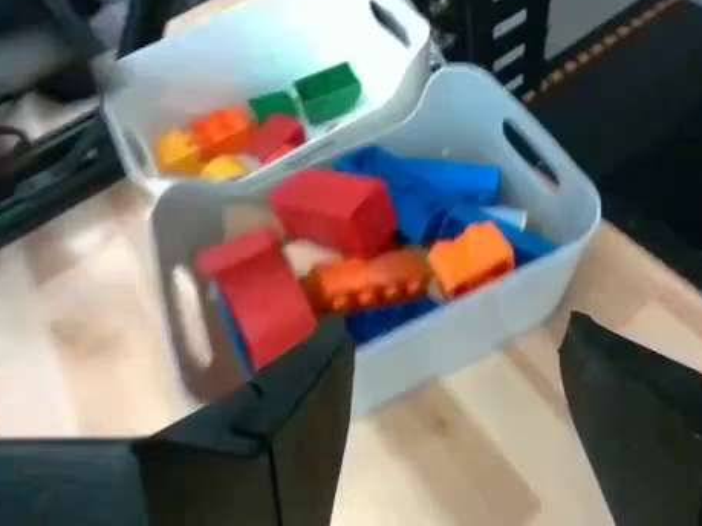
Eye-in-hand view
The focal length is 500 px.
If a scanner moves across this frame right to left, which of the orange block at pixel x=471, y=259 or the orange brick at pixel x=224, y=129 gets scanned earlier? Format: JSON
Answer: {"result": "the orange block"}
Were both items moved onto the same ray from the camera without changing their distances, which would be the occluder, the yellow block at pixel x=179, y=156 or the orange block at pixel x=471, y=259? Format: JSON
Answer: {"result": "the orange block"}
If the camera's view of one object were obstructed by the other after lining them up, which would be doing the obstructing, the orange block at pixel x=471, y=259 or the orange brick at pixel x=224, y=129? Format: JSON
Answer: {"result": "the orange block"}
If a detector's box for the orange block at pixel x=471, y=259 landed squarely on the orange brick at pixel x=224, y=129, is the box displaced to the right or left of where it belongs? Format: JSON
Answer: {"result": "left"}
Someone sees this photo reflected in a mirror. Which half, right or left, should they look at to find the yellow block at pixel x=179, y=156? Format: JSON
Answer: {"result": "right"}
